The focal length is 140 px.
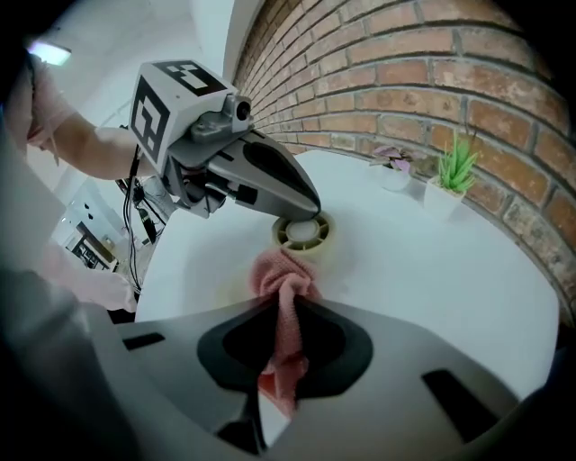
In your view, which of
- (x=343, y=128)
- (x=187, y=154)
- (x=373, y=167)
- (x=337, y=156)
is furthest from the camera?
(x=337, y=156)

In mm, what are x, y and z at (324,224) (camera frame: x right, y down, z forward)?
(37, -4, 136)

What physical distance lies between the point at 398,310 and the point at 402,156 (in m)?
0.218

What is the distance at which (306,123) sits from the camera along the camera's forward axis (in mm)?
465

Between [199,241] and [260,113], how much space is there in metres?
1.044

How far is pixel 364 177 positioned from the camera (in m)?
0.259

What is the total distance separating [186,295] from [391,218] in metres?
0.306

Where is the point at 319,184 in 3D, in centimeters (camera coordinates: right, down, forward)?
(6.8, -9.4, 27.8)

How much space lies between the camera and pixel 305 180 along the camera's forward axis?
5.20 inches

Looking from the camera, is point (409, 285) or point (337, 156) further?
point (337, 156)

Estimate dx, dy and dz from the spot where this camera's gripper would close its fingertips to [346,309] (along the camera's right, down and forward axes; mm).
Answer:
(64, 26, 8)

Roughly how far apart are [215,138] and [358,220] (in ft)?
0.624

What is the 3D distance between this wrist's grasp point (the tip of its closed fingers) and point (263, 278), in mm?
20

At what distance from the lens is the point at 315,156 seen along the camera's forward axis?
1.431 feet

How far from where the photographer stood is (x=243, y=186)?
10.2cm

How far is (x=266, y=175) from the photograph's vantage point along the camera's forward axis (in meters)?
0.106

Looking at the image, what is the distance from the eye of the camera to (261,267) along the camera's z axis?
12.0 cm

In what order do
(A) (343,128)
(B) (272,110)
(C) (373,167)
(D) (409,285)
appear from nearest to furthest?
(D) (409,285), (C) (373,167), (A) (343,128), (B) (272,110)

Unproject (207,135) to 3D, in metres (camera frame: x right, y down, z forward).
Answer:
(-0.059, -0.068, 0.079)

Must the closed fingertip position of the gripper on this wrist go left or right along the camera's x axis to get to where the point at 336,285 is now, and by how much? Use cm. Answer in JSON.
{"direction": "right", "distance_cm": 5.4}

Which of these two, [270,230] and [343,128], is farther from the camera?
[343,128]

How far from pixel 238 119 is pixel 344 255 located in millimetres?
176

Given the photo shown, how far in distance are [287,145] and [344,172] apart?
558 millimetres

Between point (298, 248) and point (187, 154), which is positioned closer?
point (187, 154)

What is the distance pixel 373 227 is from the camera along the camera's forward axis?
16.3 centimetres

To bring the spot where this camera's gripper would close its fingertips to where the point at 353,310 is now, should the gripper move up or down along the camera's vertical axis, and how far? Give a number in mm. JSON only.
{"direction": "down", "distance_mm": 26}

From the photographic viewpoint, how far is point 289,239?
12.7 centimetres
